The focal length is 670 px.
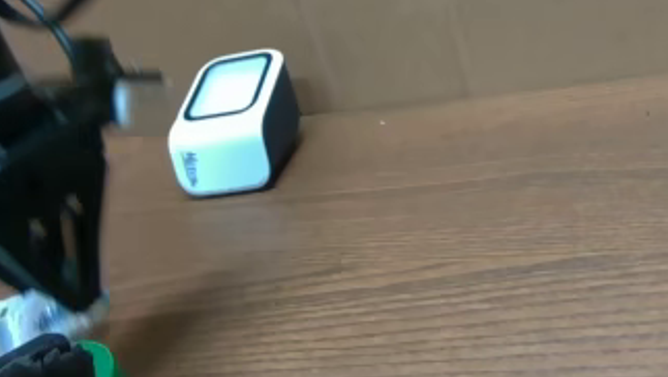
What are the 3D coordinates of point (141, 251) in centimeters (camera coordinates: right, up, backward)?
(-15.0, -4.9, -56.9)

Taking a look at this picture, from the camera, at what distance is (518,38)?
596mm

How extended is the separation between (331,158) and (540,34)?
0.728 ft

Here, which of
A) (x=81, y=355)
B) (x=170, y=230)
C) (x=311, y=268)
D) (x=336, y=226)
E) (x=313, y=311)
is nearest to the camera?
(x=81, y=355)

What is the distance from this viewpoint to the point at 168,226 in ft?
1.94

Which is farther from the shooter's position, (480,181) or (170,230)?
(170,230)

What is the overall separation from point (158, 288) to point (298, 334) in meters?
0.14

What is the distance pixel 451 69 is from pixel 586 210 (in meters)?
0.25

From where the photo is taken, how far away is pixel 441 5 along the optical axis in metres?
0.61

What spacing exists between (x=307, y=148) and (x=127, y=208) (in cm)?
17.1

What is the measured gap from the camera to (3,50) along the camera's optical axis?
0.32 meters

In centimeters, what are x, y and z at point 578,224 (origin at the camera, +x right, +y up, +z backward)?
(15.7, -2.4, -41.8)

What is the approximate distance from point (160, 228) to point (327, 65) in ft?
0.76

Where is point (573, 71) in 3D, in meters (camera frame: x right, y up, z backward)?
(0.223, 0.108, -0.593)

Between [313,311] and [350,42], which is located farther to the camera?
[350,42]

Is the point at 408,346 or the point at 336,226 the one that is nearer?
the point at 408,346

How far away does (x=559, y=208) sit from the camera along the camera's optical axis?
44.0cm

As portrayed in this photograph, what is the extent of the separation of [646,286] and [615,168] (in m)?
0.13

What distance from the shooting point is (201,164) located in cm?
59.9

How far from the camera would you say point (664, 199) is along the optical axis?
1.350ft

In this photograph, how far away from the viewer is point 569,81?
59.9 centimetres

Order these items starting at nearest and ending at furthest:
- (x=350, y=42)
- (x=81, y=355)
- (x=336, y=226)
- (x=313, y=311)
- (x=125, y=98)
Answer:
1. (x=81, y=355)
2. (x=125, y=98)
3. (x=313, y=311)
4. (x=336, y=226)
5. (x=350, y=42)

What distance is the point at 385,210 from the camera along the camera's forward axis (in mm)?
507
